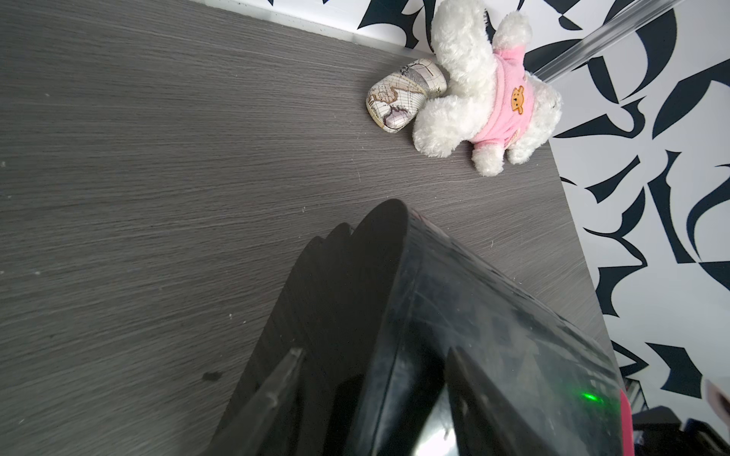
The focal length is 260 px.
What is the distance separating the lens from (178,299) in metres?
0.203

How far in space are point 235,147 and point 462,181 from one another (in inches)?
13.07

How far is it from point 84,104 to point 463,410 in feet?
1.029

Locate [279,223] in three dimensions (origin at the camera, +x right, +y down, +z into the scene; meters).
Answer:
(-0.093, 0.004, 0.257)

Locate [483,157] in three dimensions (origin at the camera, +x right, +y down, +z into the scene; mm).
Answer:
(186, -97, 425)

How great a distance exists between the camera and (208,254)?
0.722 feet

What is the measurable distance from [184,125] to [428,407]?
279 mm

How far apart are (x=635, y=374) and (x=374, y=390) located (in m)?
0.890

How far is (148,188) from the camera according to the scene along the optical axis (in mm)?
209

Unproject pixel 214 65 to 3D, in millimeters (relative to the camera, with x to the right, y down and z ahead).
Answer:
(-160, -147, 259)

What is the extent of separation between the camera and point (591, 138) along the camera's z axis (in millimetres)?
620

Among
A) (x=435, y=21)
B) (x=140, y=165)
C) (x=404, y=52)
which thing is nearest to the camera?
(x=140, y=165)

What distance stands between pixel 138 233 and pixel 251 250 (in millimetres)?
82

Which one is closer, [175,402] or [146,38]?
[175,402]

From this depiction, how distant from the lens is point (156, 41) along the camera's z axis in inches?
9.34

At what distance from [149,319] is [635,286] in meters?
0.877

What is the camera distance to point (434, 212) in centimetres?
37.3

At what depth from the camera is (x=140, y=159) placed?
0.691ft

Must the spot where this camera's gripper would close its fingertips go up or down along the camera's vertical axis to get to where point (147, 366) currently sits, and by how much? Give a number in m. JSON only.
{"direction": "down", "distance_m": 0.050}

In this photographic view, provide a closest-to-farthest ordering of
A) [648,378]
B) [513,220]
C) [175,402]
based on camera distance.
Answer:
[175,402]
[513,220]
[648,378]

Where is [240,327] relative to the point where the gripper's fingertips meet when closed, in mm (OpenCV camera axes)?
(-114, 37, 125)

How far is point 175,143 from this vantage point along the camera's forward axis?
0.742 feet

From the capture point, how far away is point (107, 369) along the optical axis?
0.175m

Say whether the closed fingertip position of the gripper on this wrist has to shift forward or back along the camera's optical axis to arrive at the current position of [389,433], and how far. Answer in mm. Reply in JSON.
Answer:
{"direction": "back", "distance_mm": 25}

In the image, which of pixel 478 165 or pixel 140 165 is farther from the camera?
pixel 478 165

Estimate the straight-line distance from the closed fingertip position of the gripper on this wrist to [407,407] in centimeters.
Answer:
2.4

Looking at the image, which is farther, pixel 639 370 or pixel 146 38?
pixel 639 370
